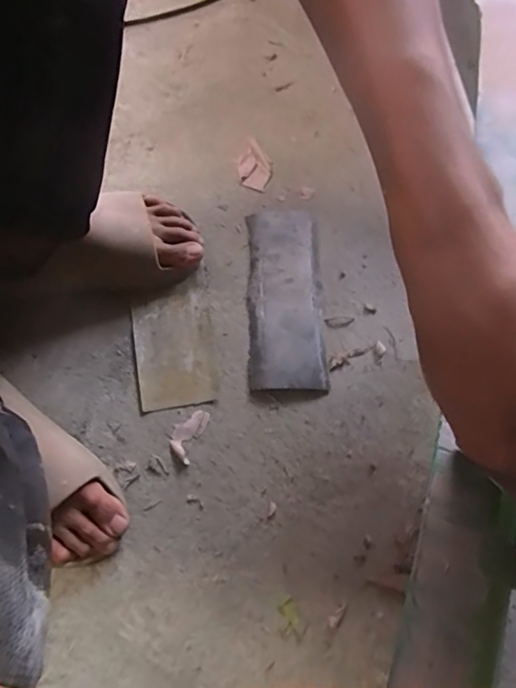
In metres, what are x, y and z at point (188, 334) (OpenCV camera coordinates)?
(-0.082, -0.011, 0.604)

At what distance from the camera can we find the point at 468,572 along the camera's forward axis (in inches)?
10.12

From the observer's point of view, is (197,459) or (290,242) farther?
(290,242)

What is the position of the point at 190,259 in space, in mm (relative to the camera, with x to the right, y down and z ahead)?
(-79, -100, 604)

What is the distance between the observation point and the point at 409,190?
17.9 cm

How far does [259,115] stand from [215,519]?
0.542 meters

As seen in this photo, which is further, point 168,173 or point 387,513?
point 168,173

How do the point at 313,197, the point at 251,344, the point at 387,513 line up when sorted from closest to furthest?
the point at 387,513 < the point at 251,344 < the point at 313,197

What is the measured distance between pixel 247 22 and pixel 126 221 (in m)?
0.432

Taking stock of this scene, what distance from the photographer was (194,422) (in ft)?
1.872

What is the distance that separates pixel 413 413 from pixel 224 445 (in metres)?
0.216

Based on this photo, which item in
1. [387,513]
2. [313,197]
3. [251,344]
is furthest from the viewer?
[313,197]

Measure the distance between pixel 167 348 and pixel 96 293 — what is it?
11.4cm

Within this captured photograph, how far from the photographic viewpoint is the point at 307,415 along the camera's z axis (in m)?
0.577

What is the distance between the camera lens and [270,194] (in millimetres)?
678

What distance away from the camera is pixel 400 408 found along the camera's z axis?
0.583 m

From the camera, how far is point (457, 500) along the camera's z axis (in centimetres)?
27.1

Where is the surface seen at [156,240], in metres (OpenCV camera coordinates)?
(-0.118, -0.120, 0.596)

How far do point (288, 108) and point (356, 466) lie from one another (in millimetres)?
499

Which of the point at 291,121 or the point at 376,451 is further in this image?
the point at 291,121

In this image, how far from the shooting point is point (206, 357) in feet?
1.957

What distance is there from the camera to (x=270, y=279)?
0.624m

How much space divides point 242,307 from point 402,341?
19.4 cm
